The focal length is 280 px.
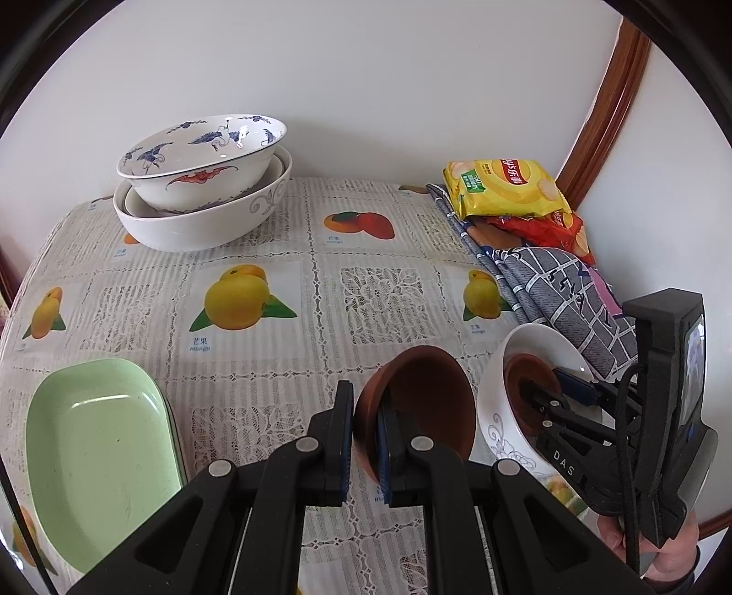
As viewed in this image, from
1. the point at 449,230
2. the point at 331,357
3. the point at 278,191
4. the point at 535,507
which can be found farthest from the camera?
the point at 449,230

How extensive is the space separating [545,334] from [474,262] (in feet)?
0.494

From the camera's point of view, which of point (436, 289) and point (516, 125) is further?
point (516, 125)

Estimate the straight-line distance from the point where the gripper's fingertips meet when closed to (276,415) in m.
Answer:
0.079

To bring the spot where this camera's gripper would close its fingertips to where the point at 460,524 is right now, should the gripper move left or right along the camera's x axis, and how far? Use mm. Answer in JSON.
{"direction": "right", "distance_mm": 21}

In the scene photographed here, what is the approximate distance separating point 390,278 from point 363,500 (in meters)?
0.196

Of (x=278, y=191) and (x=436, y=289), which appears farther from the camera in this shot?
(x=436, y=289)

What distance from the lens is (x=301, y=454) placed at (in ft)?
0.234

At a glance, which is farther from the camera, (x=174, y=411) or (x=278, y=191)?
(x=278, y=191)

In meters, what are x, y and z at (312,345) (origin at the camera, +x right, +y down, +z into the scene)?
(-0.037, 0.021, 0.214)

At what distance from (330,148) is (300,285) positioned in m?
0.242

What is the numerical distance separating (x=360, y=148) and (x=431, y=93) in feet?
0.464

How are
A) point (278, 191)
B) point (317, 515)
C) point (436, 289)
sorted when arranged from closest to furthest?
point (317, 515), point (278, 191), point (436, 289)

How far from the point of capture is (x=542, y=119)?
349 mm

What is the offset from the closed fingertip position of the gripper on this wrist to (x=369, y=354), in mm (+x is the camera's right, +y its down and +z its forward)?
(7, -7, 89)

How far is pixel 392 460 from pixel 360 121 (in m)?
0.408

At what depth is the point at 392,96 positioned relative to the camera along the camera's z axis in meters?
0.304

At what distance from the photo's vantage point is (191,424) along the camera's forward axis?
15.7cm

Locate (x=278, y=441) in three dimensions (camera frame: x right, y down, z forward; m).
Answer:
(-0.054, 0.080, 0.166)

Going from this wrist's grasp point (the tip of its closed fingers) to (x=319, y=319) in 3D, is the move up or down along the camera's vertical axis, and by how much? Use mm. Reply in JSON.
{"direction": "up", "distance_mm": 34}

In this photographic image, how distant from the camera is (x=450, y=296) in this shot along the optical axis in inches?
10.91

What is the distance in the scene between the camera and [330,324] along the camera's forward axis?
8.96 inches

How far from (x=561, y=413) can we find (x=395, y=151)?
403 mm

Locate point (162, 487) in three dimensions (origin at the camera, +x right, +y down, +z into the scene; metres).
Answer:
(-0.122, 0.103, 0.116)

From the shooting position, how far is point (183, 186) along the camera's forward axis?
0.565 feet

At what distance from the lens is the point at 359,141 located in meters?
0.353

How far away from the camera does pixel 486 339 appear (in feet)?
0.839
